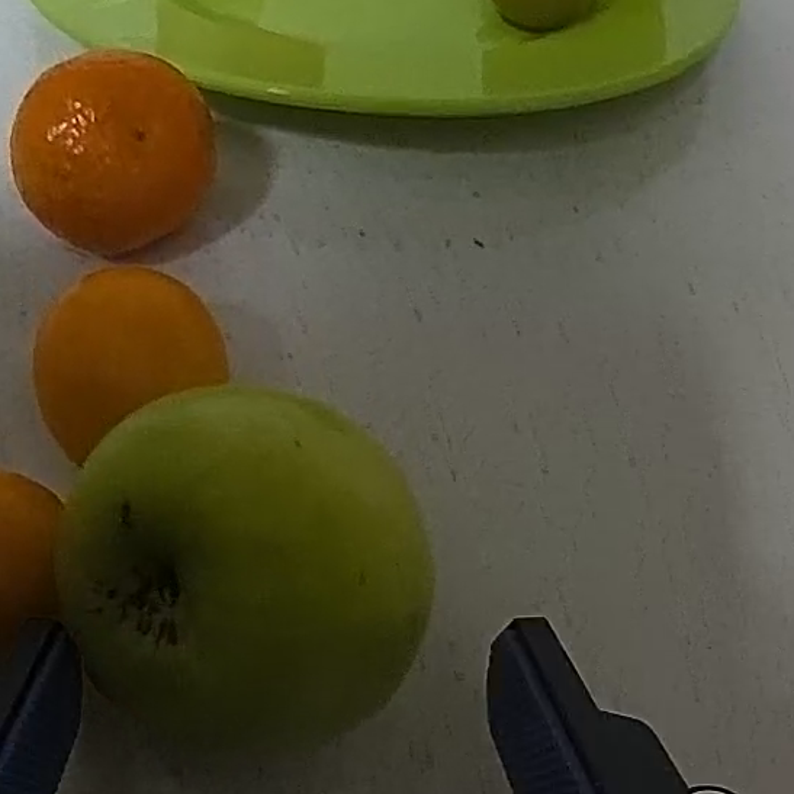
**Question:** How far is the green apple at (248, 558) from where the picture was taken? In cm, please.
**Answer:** 9.9 centimeters

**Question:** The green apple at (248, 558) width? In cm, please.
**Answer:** 4.7 centimeters

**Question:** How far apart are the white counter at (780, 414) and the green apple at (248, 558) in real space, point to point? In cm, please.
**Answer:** 12.1 centimeters

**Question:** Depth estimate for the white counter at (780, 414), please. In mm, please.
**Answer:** 160 millimeters

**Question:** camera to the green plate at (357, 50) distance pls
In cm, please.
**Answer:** 21.1 centimeters

